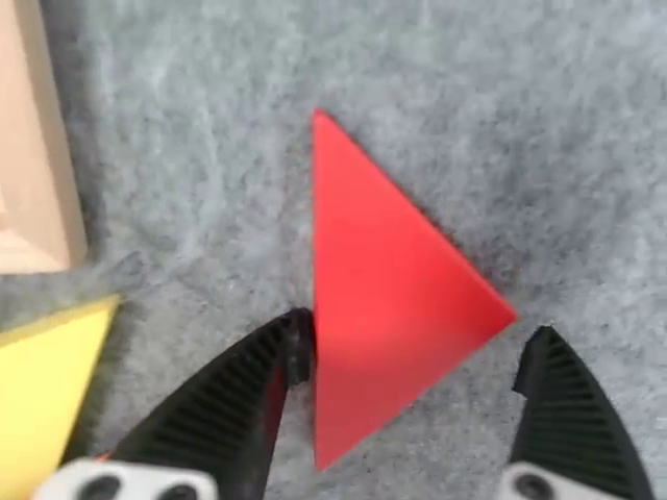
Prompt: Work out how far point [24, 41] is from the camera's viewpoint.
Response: Close to 3.0 in.

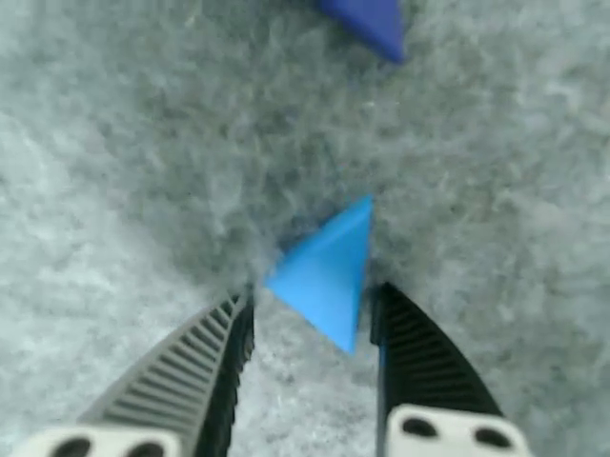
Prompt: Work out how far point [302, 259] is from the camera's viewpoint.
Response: Close to 4.4 in.

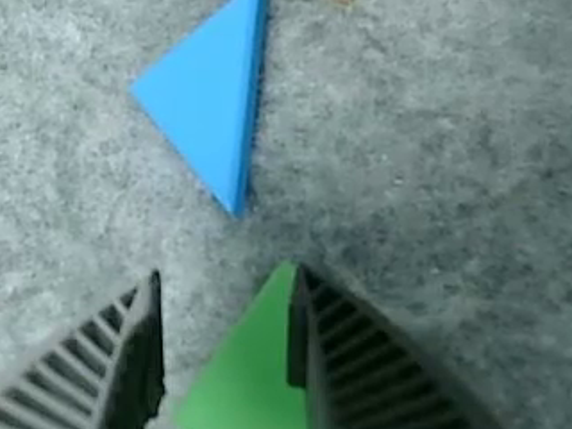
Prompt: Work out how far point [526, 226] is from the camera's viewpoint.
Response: Close to 5.1 in.

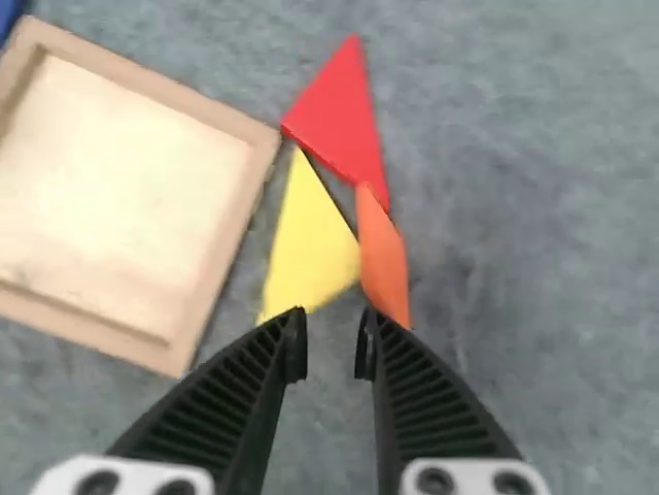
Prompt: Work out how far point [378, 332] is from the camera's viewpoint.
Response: Close to 4.7 in.

